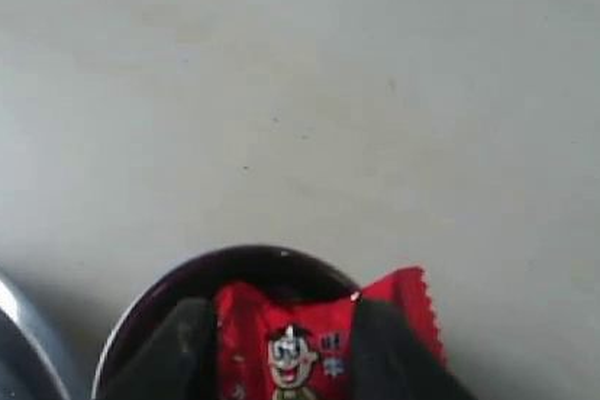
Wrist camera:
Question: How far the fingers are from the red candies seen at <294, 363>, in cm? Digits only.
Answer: 1.0

